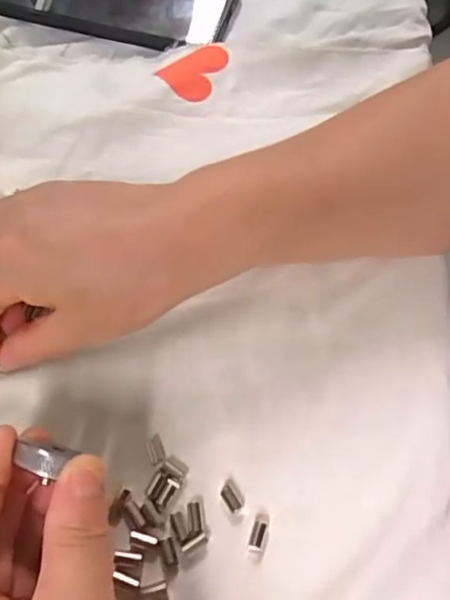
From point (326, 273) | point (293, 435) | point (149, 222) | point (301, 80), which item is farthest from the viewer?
point (301, 80)

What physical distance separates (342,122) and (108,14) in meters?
0.20

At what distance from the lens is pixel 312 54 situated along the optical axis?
370 millimetres

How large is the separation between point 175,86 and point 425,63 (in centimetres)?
16.0

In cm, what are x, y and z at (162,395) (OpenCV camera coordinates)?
(-2.8, 4.2, 27.5)

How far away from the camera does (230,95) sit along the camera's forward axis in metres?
0.36

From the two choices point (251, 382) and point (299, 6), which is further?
point (299, 6)

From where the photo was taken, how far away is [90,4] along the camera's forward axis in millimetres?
390

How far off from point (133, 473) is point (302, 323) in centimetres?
10.1

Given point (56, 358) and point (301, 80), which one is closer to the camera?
point (56, 358)

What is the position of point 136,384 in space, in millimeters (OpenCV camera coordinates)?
(-40, 38, 276)

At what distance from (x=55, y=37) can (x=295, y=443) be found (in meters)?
0.31

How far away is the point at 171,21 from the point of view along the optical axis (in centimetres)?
38.5

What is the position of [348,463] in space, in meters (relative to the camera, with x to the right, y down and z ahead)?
(0.051, 0.067, 0.258)

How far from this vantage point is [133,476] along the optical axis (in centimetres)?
26.0

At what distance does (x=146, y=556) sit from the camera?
0.804 ft

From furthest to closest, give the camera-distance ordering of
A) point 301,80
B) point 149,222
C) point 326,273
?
point 301,80
point 326,273
point 149,222

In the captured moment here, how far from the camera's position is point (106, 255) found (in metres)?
0.24

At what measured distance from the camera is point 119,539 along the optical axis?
0.25 metres

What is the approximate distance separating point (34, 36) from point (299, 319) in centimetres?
27.3

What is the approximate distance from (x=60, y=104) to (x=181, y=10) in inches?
4.33

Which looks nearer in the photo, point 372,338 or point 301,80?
point 372,338

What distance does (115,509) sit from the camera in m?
0.25
